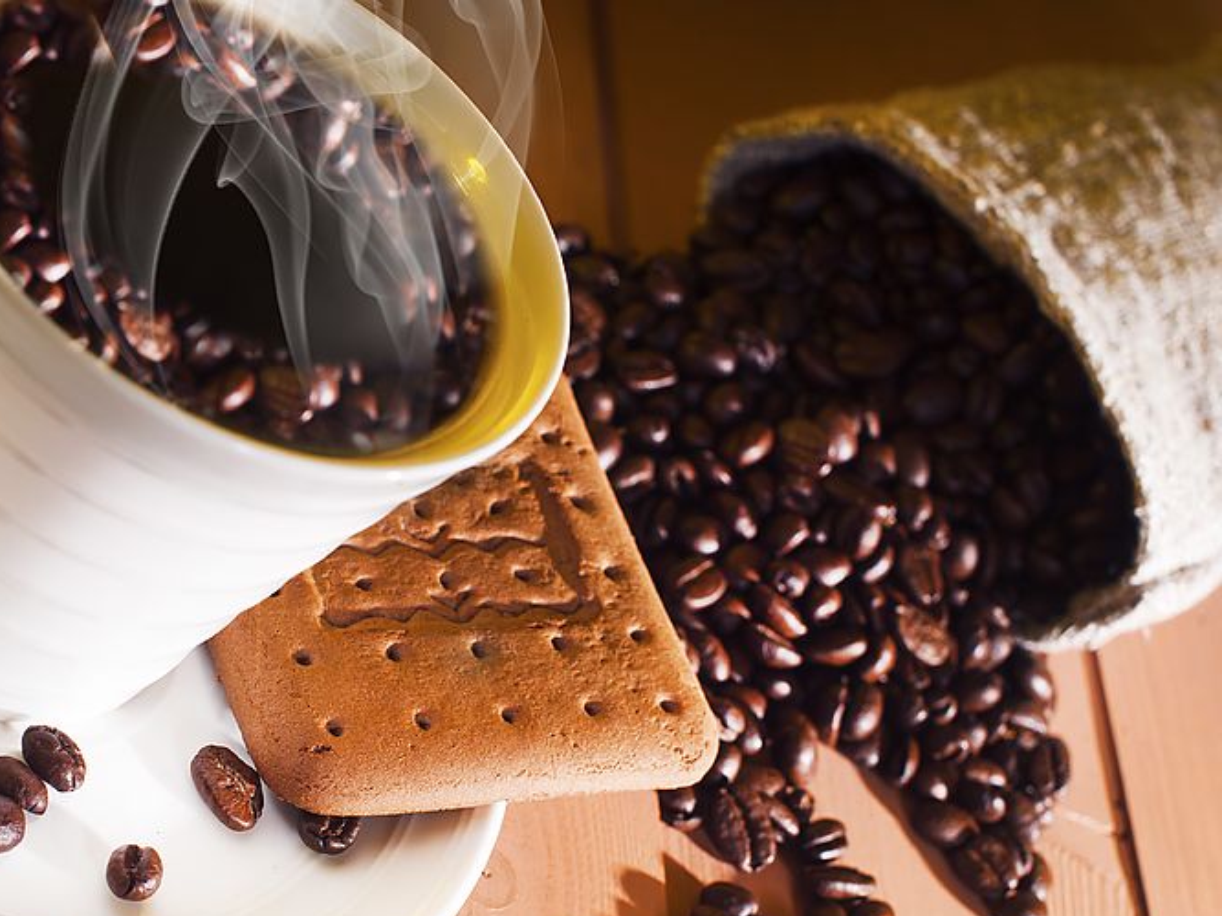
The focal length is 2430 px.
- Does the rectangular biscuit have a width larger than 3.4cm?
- Yes.
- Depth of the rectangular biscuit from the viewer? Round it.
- Roughly 34cm.
